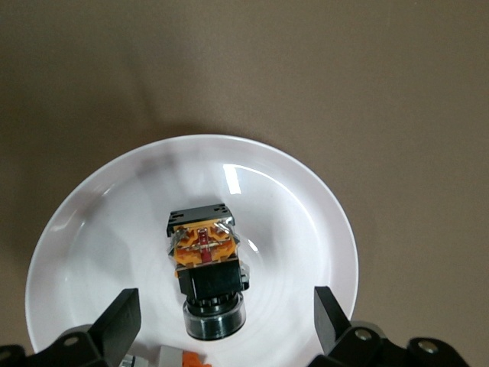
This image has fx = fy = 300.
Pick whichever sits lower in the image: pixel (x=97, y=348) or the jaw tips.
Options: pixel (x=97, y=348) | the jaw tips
pixel (x=97, y=348)
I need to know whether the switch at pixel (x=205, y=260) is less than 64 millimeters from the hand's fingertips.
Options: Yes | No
Yes
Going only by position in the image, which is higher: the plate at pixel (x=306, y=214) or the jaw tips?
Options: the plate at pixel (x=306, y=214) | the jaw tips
the plate at pixel (x=306, y=214)
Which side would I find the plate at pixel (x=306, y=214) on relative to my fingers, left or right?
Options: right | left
right
